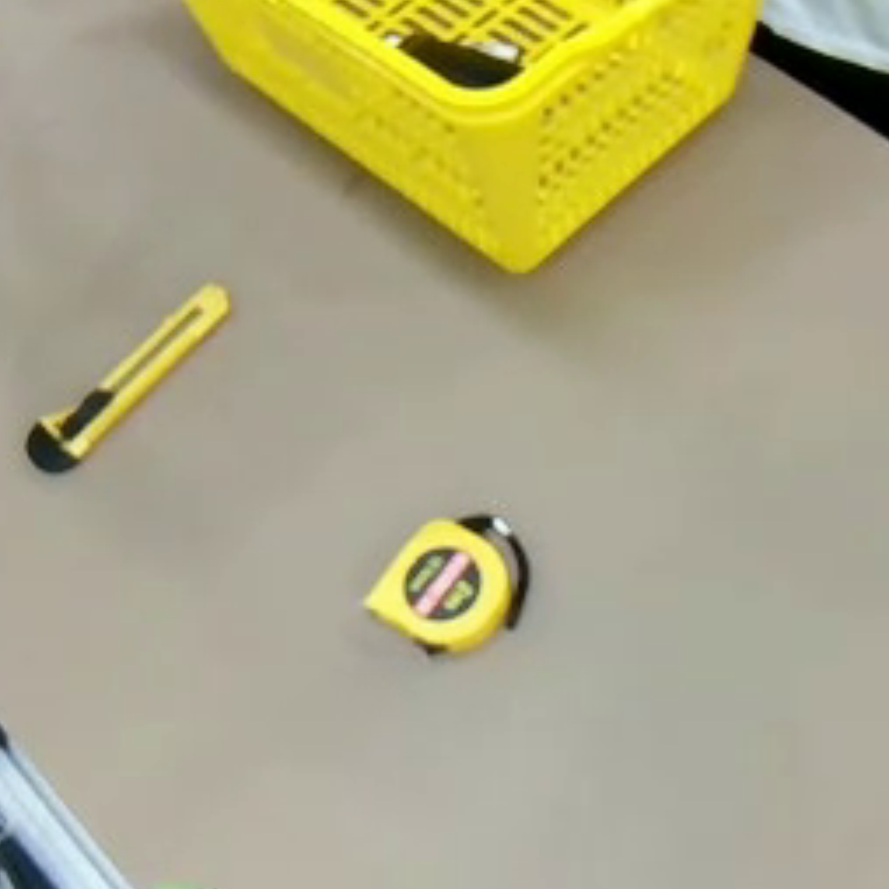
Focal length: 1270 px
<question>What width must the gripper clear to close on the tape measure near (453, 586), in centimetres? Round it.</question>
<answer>I'd say 7cm.</answer>
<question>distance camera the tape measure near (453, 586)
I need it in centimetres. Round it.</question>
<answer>61cm or so.</answer>
